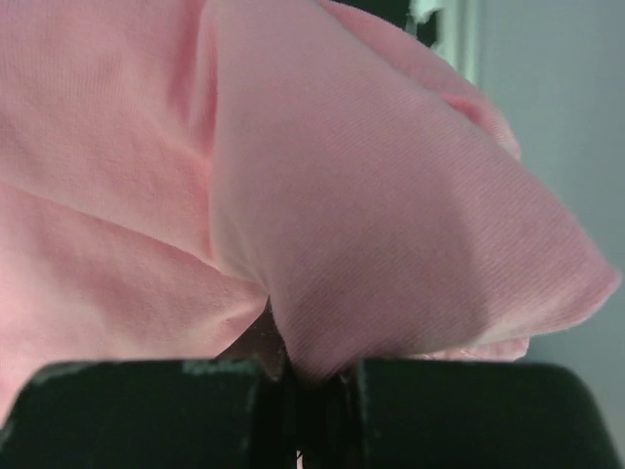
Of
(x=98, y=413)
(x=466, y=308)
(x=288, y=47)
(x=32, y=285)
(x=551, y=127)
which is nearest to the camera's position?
(x=98, y=413)

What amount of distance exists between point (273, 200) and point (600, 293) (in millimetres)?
72

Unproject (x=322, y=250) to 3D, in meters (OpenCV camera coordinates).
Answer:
(0.001, 0.003, 0.081)

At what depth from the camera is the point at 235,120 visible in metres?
0.097

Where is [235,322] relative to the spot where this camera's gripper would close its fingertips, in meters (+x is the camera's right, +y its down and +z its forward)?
(-0.030, 0.014, 0.003)

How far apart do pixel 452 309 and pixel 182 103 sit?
0.091 m

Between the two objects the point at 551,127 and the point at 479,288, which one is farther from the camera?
the point at 551,127

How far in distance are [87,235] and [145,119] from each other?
0.045m

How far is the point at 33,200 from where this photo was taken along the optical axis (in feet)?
0.398

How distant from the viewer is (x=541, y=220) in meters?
0.079

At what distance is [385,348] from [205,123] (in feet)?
0.256

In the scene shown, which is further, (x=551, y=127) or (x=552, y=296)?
(x=551, y=127)

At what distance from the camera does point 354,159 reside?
84mm

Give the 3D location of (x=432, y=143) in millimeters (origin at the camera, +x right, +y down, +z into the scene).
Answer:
(25, -21, 84)

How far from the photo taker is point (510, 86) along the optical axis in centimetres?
20.5

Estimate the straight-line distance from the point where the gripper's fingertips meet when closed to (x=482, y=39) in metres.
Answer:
0.153

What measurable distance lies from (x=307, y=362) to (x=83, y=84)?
102mm

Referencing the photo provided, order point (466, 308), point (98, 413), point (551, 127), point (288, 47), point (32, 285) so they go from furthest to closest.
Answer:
point (551, 127), point (32, 285), point (288, 47), point (466, 308), point (98, 413)

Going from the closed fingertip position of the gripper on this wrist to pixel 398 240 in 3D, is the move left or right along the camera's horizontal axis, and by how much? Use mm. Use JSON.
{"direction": "right", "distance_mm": 19}

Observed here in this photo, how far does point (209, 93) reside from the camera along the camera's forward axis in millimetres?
108

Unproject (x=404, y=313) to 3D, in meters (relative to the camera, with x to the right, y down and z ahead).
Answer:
(0.017, 0.015, 0.075)

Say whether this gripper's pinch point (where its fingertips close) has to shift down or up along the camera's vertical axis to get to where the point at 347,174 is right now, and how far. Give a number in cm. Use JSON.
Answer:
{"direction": "up", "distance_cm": 3.3}

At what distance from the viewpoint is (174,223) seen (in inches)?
4.93

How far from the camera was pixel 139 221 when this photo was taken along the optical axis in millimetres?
124

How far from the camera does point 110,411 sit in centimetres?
3.1

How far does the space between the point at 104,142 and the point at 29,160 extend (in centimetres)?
2.1
